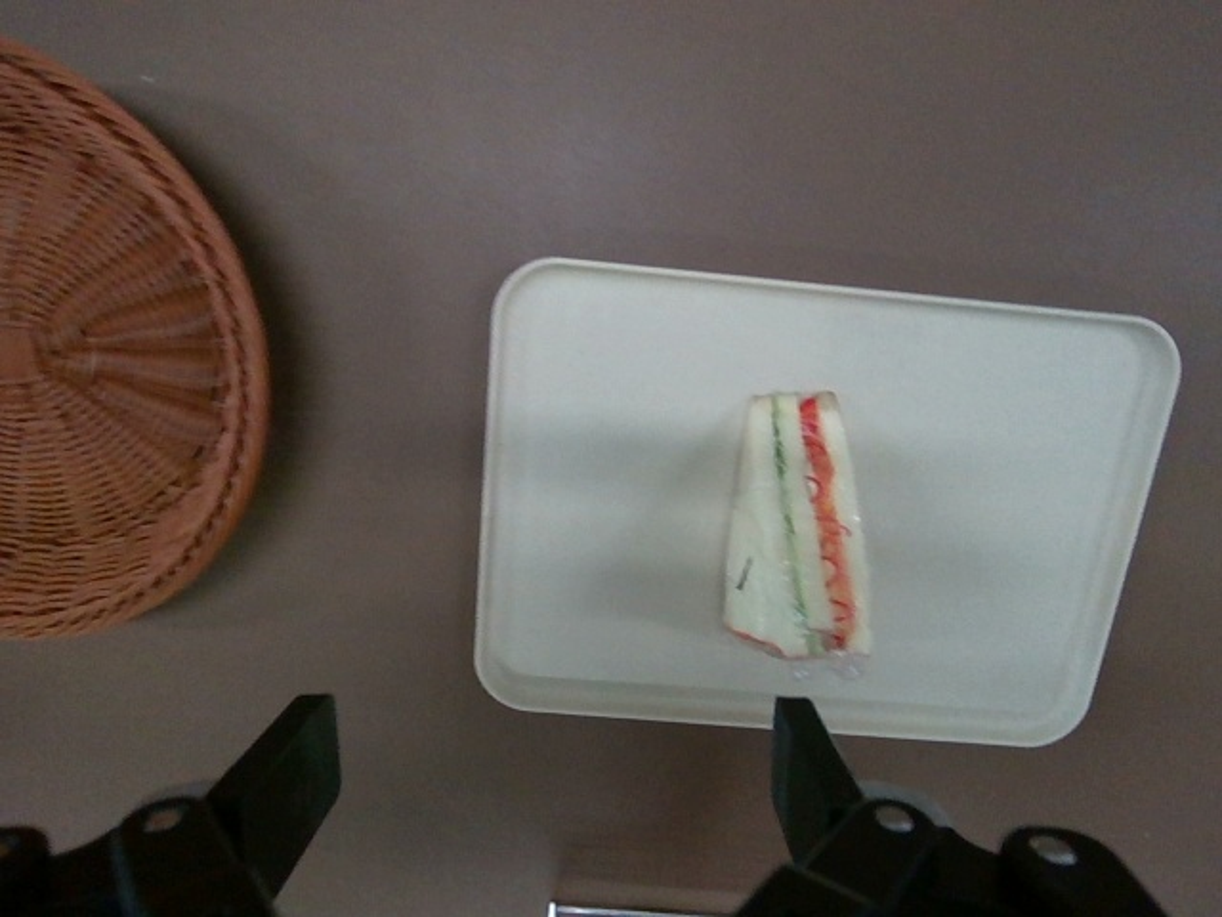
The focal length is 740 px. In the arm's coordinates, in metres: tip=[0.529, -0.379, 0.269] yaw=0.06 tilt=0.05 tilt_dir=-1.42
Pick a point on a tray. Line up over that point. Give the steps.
Tray: pixel (611, 497)
Where the gripper would land: (589, 461)
Error right in the image ~ 0.013 m
Error up in the image ~ -0.021 m
Image right, in the arm's axes = (cos(yaw), sin(yaw)) = (cos(0.06), sin(0.06)) = (0.998, 0.060)
Image up, in the arm's axes = (-sin(yaw), cos(yaw)) = (-0.060, 0.998)
Move = error right * image right + error up * image up = 0.013 * (0.998, 0.060) + (-0.021) * (-0.060, 0.998) = (0.014, -0.020) m
Goal = tip + move = (0.529, -0.379) + (0.014, -0.020) = (0.543, -0.399) m
Length of the move = sqrt(0.014**2 + (-0.020)**2) = 0.024 m
Lined up before moving (within 0.02 m)? 0.024 >= 0.02, so no
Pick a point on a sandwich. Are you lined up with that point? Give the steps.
Sandwich: pixel (800, 524)
Where the gripper would land: (589, 461)
Error right in the image ~ 0.108 m
Error up in the image ~ -0.024 m
Image right, in the arm's axes = (cos(yaw), sin(yaw)) = (cos(0.06), sin(0.06)) = (0.998, 0.060)
Image up, in the arm's axes = (-sin(yaw), cos(yaw)) = (-0.060, 0.998)
Move = error right * image right + error up * image up = 0.108 * (0.998, 0.060) + (-0.024) * (-0.060, 0.998) = (0.109, -0.017) m
Goal = tip + move = (0.529, -0.379) + (0.109, -0.017) = (0.638, -0.396) m
Length of the move = sqrt(0.109**2 + (-0.017)**2) = 0.110 m
Lined up (within 0.02 m)? 0.110 >= 0.02, so no
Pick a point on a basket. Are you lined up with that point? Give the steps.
Basket: pixel (115, 383)
Where the gripper would land: (589, 461)
Error right in the image ~ -0.253 m
Error up in the image ~ 0.050 m
Image right, in the arm's axes = (cos(yaw), sin(yaw)) = (cos(0.06), sin(0.06)) = (0.998, 0.060)
Image up, in the arm's axes = (-sin(yaw), cos(yaw)) = (-0.060, 0.998)
Move = error right * image right + error up * image up = -0.253 * (0.998, 0.060) + 0.050 * (-0.060, 0.998) = (-0.255, 0.035) m
Goal = tip + move = (0.529, -0.379) + (-0.255, 0.035) = (0.274, -0.344) m
Length of the move = sqrt((-0.255)**2 + 0.035**2) = 0.257 m
Lined up (within 0.02 m)? 0.257 >= 0.02, so no
